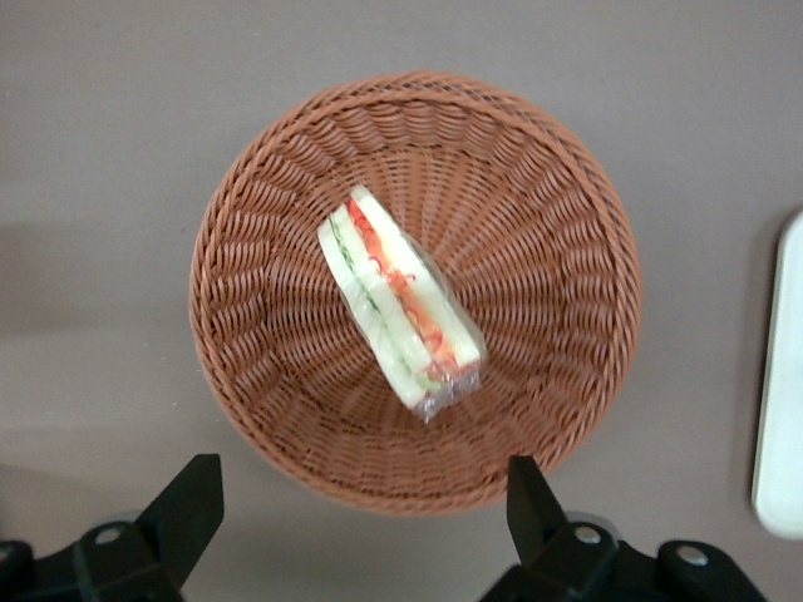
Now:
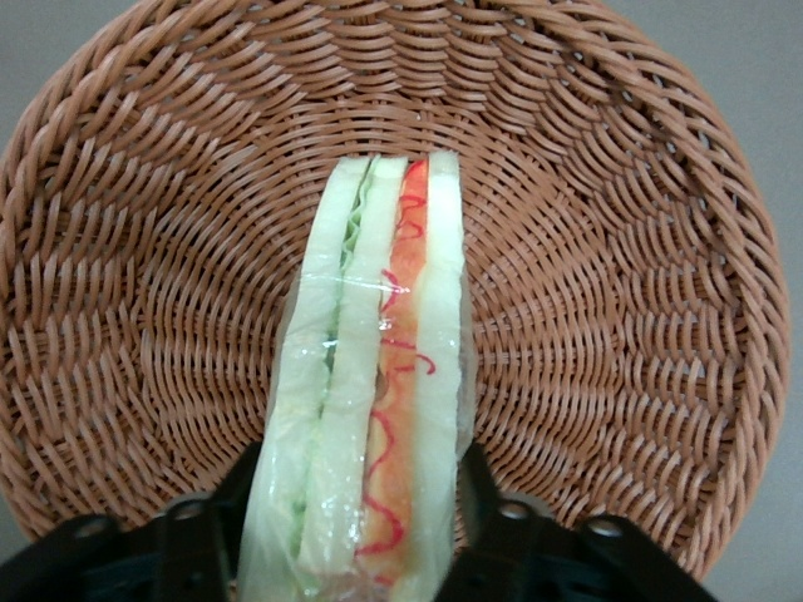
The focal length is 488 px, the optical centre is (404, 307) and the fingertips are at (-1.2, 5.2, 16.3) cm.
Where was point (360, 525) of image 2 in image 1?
[424, 347]
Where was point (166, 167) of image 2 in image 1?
[260, 241]
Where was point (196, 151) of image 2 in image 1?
[271, 227]
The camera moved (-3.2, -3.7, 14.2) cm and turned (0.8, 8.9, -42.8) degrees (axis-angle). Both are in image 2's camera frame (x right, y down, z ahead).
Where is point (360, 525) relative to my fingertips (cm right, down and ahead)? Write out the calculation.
Match in image 1: (424, 347)
Lens distortion: small
Corrected for the turn = (424, 347) rotated by (-0.8, -8.9, 42.8) degrees = (319, 329)
Parallax in y = 329 - 525 = -196 px
Pixels from centre = 329 - 307 = 22 px
Depth = (focal length * move down - pixels from centre * move ahead) / parallax = (488 * (-3.7) - 22 * 14.2) / (-196) = (-1805.6 - 312.4) / (-196) = -2118 / (-196) = 10.8 cm
Right of the camera = (x - centre x) * depth / focal length = (360 - 404) * 10.8 / 488 = -1.0 cm
Down from the camera = (y - centre y) * depth / focal length = (525 - 307) * 10.8 / 488 = 4.8 cm
Offset = (right, down, depth) - fingertips = (-1.0, 4.8, 10.8) - (-1.2, 5.2, 16.3) = (0.2, -0.4, -5.5) cm
Between the fingers? no
